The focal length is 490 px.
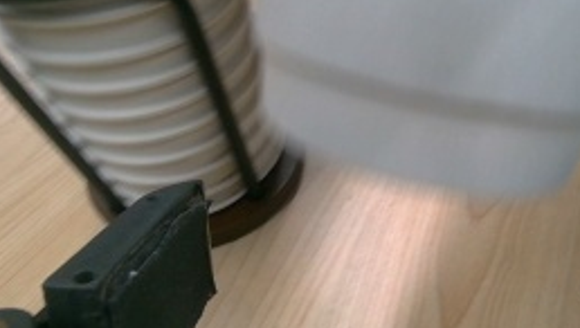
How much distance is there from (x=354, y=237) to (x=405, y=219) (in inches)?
1.01

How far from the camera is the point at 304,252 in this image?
0.22 m

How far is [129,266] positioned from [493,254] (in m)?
0.17

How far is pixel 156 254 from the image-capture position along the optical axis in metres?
0.08

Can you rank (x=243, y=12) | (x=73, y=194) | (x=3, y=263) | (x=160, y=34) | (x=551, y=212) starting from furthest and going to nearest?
(x=73, y=194) > (x=3, y=263) > (x=551, y=212) > (x=243, y=12) > (x=160, y=34)

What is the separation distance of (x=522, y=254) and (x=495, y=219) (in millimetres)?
21

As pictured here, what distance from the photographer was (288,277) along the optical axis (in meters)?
0.21

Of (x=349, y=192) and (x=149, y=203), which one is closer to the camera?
(x=149, y=203)

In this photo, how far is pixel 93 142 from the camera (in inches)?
7.60

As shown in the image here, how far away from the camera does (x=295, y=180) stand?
9.50 inches

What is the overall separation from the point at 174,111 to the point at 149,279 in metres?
0.11

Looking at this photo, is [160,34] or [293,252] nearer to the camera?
[160,34]

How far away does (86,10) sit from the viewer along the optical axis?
0.15m

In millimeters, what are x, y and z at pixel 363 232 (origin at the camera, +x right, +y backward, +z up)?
(34, -220, -31)

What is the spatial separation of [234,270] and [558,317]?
0.14 meters

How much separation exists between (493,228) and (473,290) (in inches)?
1.30

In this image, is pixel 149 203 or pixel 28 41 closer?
pixel 149 203

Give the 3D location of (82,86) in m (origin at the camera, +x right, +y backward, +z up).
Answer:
(-0.067, -0.169, 0.025)

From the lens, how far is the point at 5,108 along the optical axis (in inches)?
12.30

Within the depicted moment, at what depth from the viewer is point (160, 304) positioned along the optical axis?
8.0 centimetres

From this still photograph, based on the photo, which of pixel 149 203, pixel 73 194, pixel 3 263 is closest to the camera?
pixel 149 203

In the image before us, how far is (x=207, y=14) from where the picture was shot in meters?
0.16

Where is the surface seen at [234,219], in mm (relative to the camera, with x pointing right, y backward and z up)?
(-24, -224, -25)
